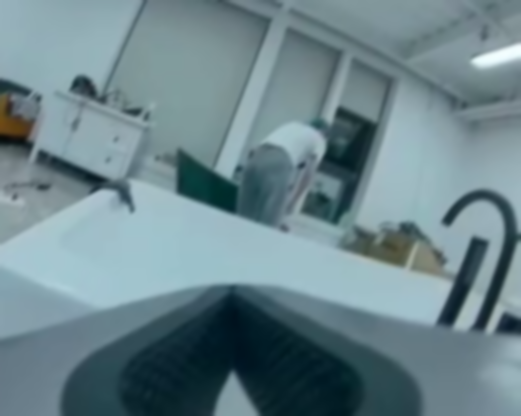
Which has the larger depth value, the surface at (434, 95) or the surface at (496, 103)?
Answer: The surface at (434, 95).
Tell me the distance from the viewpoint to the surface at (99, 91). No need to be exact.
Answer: 2.7 metres.
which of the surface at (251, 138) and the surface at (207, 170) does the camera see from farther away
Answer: The surface at (251, 138).
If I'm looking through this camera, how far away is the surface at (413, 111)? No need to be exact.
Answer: 3.5 metres.
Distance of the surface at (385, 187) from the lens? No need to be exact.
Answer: 3.6 metres.
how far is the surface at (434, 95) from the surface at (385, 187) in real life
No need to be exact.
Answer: 1.5 metres.
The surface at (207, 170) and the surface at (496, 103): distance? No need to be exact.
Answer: 3.5 metres.
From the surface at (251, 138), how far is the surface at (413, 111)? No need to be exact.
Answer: 2.2 metres.
